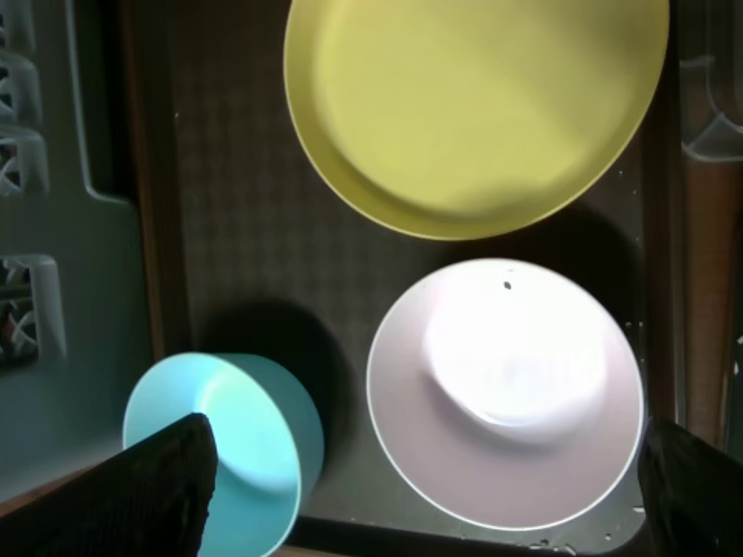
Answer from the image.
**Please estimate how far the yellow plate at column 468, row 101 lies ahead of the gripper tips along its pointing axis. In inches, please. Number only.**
8

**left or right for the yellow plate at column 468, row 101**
right

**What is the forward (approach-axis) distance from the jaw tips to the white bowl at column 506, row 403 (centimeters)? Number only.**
14

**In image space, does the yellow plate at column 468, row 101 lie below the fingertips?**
no

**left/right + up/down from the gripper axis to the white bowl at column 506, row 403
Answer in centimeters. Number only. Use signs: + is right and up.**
+4, -10

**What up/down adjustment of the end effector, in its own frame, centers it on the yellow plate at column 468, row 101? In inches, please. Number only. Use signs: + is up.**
+2

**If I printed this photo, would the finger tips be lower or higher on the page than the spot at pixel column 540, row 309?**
lower

